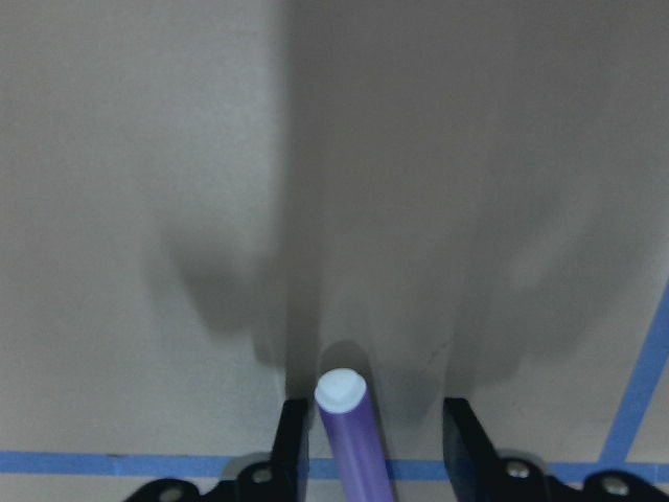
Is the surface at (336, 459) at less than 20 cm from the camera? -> Yes
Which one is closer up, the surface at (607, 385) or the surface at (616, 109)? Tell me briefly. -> The surface at (616, 109) is nearer.
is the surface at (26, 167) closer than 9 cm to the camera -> No
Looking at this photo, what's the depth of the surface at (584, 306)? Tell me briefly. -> Somewhere near 14.5 cm.
